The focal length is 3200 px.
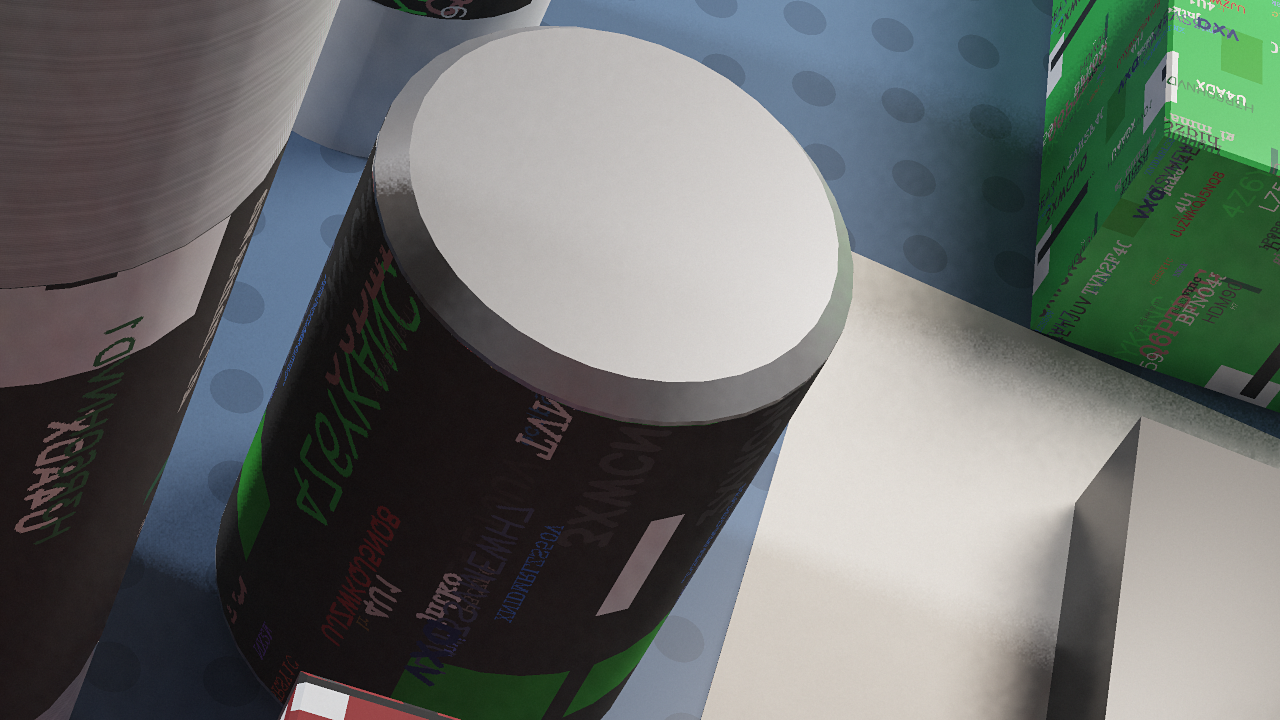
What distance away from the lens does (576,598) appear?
48.3 centimetres

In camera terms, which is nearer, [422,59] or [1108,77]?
[422,59]

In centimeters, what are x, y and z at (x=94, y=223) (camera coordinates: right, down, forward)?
(-6.1, -1.5, 35.8)

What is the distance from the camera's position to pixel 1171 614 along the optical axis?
56.2 centimetres

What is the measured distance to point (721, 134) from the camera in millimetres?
480

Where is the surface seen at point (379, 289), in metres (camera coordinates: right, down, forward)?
(-0.037, -0.010, 0.457)

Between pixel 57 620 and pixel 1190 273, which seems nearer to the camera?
pixel 57 620

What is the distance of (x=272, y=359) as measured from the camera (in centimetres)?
56.8

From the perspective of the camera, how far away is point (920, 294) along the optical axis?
0.63 metres

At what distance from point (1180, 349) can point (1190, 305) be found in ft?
0.04

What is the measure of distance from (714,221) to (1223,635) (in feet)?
0.49

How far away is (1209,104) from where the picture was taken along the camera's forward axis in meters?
0.60

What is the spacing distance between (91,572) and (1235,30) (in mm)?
275

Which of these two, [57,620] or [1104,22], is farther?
[1104,22]

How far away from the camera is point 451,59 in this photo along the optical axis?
1.551ft

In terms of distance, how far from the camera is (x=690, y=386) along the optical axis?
44.9 centimetres

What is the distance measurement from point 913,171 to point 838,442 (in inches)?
3.01
